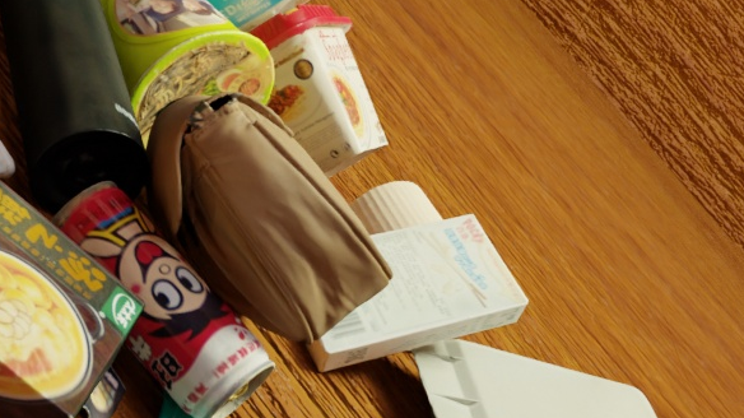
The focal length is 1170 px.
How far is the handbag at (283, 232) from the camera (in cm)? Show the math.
Edge pixels: (166, 106), (339, 321)
Actual size ≈ 16.0 cm
Size in the image = √((339 − 166)² + (321 − 106)²) = 276 px
Depth = focal length × actual size ÷ size in the image = 1170 × 16.0 ÷ 276 = 67.8 cm
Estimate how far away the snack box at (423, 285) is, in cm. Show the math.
Edge pixels: (309, 350), (525, 295)
Actual size ≈ 15.4 cm
Size in the image = √((525 − 309)² + (350 − 295)²) = 223 px
Depth = focal length × actual size ÷ size in the image = 1170 × 15.4 ÷ 223 = 80.8 cm
